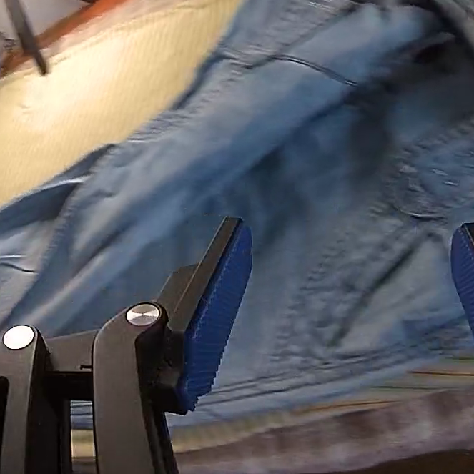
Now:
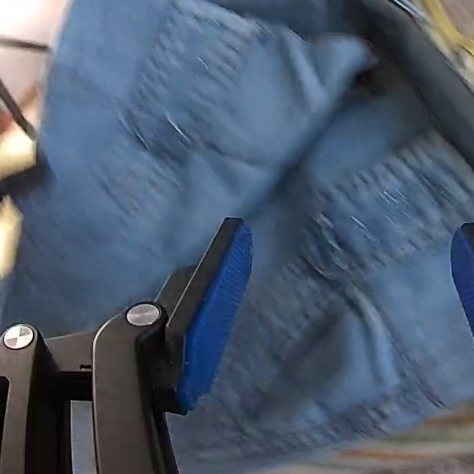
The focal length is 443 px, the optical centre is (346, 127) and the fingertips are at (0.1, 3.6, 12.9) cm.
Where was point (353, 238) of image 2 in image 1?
[435, 184]
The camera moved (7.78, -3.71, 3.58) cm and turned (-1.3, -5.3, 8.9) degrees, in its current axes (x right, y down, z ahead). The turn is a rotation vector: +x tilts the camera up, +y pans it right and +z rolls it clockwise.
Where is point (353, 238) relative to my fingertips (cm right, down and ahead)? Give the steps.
Same point in image 1: (435, 184)
Lens distortion: small
Corrected for the turn = (435, 184) rotated by (1.3, 5.3, -8.9) degrees = (485, 157)
Parallax in x = 485 - 353 = 132 px
Pixels from centre = 485 - 346 = 139 px
Depth = (focal length * move right - pixels from centre * move ahead) / parallax = (443 * 7.78 - 139 * 3.58) / 132 = (3446.54 - 497.62) / 132 = 2948.92 / 132 = 22.3 cm
Right of the camera = (x - centre x) * depth / focal length = (353 - 346) * 22.3 / 443 = 0.4 cm
Down from the camera = (y - centre y) * depth / focal length = (238 - 127) * 22.3 / 443 = 5.6 cm
Offset = (right, down, depth) - fingertips = (0.4, 5.6, 22.3) - (0.1, 3.6, 12.9) = (0.3, 2.0, 9.4) cm
If I closed now, would that point be between the fingertips? no
